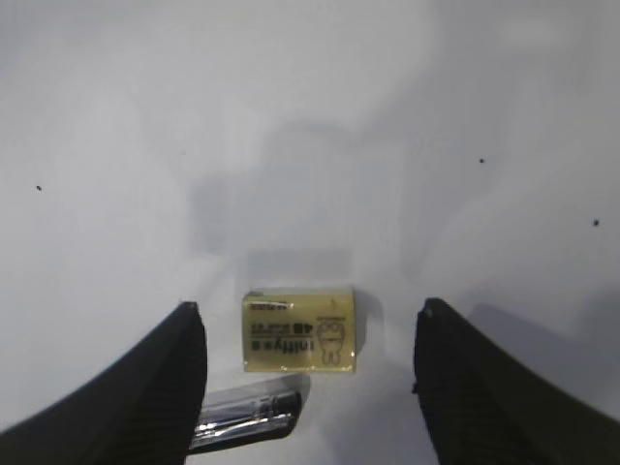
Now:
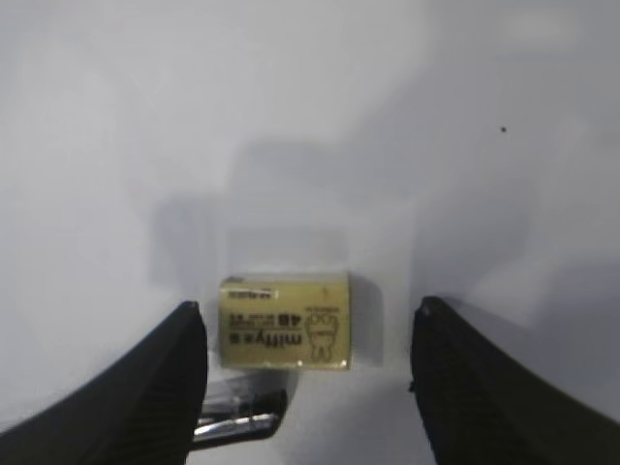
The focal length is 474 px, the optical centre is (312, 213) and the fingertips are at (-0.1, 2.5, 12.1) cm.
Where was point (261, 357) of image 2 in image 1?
[278, 362]
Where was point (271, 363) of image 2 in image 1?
[288, 368]
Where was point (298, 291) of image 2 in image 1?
[310, 302]
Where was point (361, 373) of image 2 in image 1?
[366, 377]
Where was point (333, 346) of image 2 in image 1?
[341, 351]
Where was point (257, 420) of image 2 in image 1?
[275, 420]
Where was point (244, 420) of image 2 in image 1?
[264, 421]
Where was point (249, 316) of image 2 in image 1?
[268, 325]
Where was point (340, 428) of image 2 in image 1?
[349, 427]
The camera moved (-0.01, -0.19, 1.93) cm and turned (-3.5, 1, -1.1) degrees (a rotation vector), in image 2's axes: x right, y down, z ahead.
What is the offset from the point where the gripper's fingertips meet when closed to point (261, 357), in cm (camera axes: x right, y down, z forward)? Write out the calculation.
In image 1: (278, 362)
Lens distortion: small
Corrected for the turn = (278, 362) rotated by (3.5, -1, 1.1) degrees = (268, 330)
Parallax in y = 330 - 357 = -27 px
Pixels from centre = 330 - 213 = 117 px
Depth = (focal length × move down - pixels from centre × move ahead) / parallax = (474 × (-0.19) - 117 × 1.93) / (-27) = (-90.06 - 225.81) / (-27) = -315.87 / (-27) = 11.7 cm
Right of the camera = (x - centre x) × depth / focal length = (261 - 312) × 11.7 / 474 = -1.3 cm
Down from the camera = (y - centre y) × depth / focal length = (357 - 213) × 11.7 / 474 = 3.6 cm
From the fingertips = (right, down, depth) - fingertips = (-1.3, 3.6, 11.7) - (-0.1, 2.5, 12.1) = (-1.2, 1.1, -0.4) cm
Would closing now pinch that exact spot? yes
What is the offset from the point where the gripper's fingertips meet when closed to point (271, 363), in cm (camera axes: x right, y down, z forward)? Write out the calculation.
In image 1: (288, 368)
Lens distortion: small
Corrected for the turn = (288, 368) rotated by (3.5, -1, 1.1) degrees = (278, 336)
Parallax in y = 336 - 363 = -27 px
Pixels from centre = 336 - 213 = 123 px
Depth = (focal length × move down - pixels from centre × move ahead) / parallax = (474 × (-0.19) - 123 × 1.93) / (-27) = (-90.06 - 237.39) / (-27) = -327.45 / (-27) = 12.1 cm
Right of the camera = (x - centre x) × depth / focal length = (271 - 312) × 12.1 / 474 = -1.0 cm
Down from the camera = (y - centre y) × depth / focal length = (363 - 213) × 12.1 / 474 = 3.8 cm
From the fingertips = (right, down, depth) - fingertips = (-1.0, 3.8, 12.1) - (-0.1, 2.5, 12.1) = (-0.9, 1.3, 0.0) cm
Would closing now pinch that exact spot? maybe
